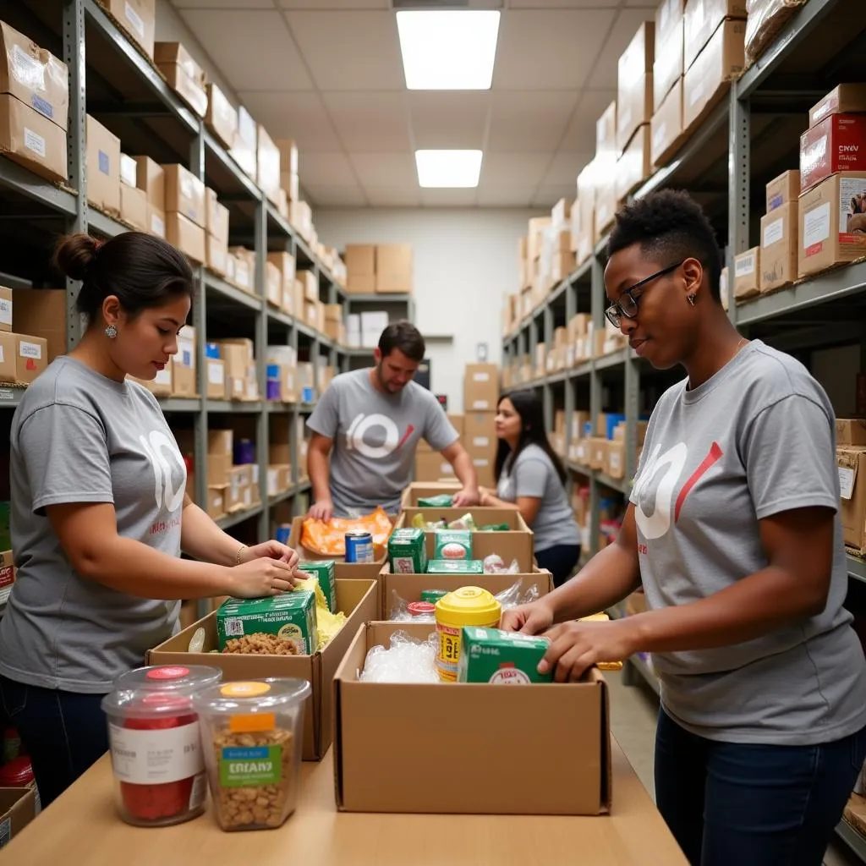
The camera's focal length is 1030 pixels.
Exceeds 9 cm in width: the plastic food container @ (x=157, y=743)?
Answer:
Yep
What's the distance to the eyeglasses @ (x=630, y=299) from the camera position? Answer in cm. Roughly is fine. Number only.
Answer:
167
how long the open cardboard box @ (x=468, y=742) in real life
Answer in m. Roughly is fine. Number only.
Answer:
0.37
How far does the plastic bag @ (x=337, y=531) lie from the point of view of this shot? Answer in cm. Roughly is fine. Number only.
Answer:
283
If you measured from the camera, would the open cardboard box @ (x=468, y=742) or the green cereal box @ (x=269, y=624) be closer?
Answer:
open cardboard box
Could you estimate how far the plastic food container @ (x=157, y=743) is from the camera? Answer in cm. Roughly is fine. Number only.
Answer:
134
